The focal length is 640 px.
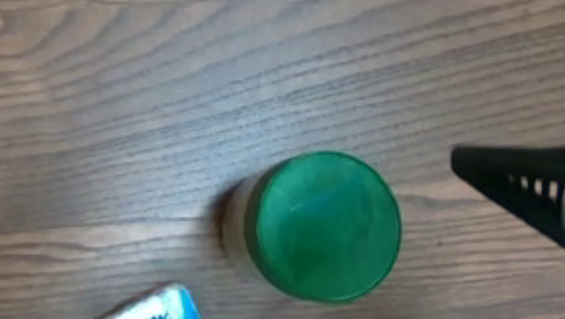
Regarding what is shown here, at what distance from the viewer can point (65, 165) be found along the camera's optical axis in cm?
33.4

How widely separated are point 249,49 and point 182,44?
0.039 m

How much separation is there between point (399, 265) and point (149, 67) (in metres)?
0.181

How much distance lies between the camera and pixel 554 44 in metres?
0.423

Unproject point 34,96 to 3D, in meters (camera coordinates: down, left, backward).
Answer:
(-0.034, 0.136, -0.334)

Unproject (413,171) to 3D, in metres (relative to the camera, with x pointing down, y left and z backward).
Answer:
(0.006, -0.075, -0.386)

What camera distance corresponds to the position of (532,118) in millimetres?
411

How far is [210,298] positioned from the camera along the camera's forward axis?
34.6 centimetres

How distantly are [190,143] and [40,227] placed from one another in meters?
0.093

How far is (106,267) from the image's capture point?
0.334 meters

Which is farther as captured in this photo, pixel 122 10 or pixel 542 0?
pixel 542 0

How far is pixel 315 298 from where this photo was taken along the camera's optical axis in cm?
27.4

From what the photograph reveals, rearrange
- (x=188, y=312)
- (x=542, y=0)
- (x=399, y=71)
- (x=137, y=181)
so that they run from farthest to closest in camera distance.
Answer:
(x=542, y=0)
(x=399, y=71)
(x=137, y=181)
(x=188, y=312)

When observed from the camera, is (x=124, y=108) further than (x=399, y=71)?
No

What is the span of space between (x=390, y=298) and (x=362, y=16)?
0.545 ft

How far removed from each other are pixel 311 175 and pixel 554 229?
9.4 cm

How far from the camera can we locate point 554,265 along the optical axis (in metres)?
0.402

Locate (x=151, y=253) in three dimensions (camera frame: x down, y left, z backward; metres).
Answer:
(0.050, 0.071, -0.341)

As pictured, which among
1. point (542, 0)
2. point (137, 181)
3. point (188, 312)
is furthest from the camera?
point (542, 0)

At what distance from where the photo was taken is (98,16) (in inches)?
13.73

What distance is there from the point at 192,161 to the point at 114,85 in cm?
6.1

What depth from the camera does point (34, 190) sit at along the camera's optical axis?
32.9cm
